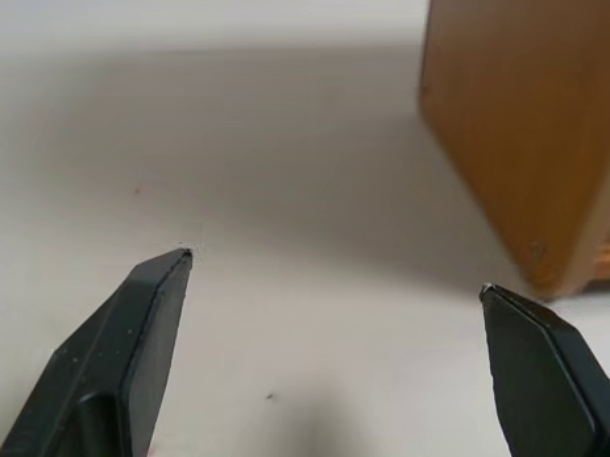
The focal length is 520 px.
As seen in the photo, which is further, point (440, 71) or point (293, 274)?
point (440, 71)

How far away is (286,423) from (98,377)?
0.083m

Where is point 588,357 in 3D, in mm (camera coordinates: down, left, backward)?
(20, -43, -78)

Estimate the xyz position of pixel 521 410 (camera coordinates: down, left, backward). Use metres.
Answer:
(0.031, -0.037, -0.088)

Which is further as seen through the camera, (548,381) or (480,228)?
(480,228)

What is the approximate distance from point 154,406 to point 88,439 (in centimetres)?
1.5

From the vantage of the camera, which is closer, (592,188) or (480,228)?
(592,188)

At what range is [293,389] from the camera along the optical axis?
0.149m

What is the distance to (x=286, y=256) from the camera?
0.196 meters

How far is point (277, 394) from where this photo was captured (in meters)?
0.147

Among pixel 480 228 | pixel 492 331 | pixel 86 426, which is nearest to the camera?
pixel 86 426

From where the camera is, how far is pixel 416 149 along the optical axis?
25.8 centimetres

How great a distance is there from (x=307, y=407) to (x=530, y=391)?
2.86 inches

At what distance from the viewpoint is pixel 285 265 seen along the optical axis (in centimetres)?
19.2

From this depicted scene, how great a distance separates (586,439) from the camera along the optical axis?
0.227ft

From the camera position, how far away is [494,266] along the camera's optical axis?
0.191 metres

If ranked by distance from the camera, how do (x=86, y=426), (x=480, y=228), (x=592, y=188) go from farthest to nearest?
(x=480, y=228), (x=592, y=188), (x=86, y=426)

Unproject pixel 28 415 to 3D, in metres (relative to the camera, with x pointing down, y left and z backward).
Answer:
(0.023, 0.034, -0.063)

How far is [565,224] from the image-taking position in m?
0.161

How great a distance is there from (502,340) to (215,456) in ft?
0.258

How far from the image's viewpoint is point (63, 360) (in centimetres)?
7.0

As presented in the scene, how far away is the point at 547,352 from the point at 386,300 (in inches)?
3.76

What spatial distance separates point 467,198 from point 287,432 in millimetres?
135
